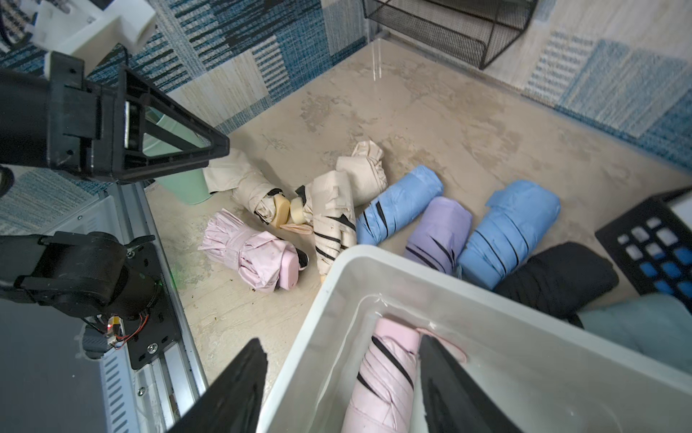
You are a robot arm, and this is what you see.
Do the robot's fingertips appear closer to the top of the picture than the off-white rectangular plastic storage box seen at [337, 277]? no
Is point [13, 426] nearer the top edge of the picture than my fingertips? no
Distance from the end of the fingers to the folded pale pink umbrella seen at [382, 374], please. about 206 millimeters
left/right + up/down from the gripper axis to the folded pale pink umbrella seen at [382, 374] 43 millimeters right, then 174 millimeters down
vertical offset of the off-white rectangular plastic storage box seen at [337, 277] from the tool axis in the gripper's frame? 56 millimeters down
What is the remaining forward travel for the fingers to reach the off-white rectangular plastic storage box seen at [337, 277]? about 108 millimeters
